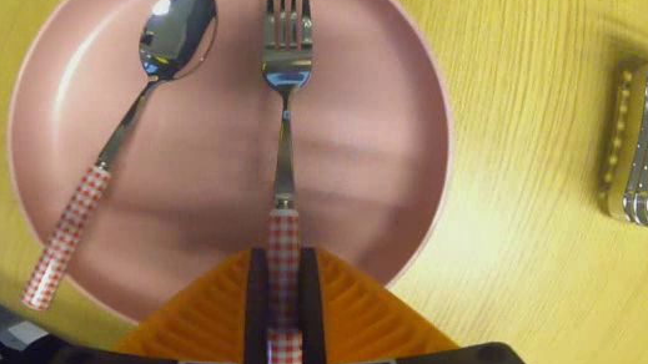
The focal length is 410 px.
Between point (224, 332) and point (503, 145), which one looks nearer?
point (224, 332)

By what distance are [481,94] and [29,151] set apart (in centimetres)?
22.5

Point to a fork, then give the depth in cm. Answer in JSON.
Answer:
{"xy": [287, 56], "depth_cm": 16.1}

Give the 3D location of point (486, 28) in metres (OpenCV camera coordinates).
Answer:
(0.084, -0.084, 0.182)

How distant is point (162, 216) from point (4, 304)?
5.89 inches

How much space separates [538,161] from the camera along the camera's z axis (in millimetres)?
187

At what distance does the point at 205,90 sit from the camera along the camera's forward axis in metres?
0.18

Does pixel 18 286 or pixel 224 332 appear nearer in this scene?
pixel 224 332

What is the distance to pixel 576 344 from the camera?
0.20 metres

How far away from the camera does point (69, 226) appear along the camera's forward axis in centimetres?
15.7

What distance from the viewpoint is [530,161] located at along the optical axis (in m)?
0.19

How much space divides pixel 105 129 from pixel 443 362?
17.9 centimetres

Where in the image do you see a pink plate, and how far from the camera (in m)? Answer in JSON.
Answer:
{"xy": [378, 131], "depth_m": 0.179}

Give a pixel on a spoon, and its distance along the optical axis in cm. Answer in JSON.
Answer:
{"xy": [177, 31], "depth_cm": 16.7}

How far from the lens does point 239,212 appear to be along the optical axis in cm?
18.3

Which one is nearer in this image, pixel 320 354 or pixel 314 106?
pixel 320 354

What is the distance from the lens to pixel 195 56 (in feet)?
0.57

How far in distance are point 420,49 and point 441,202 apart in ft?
0.24

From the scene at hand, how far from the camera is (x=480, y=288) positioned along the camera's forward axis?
0.19 meters

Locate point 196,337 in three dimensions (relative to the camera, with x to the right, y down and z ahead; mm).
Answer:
(-30, 46, 93)
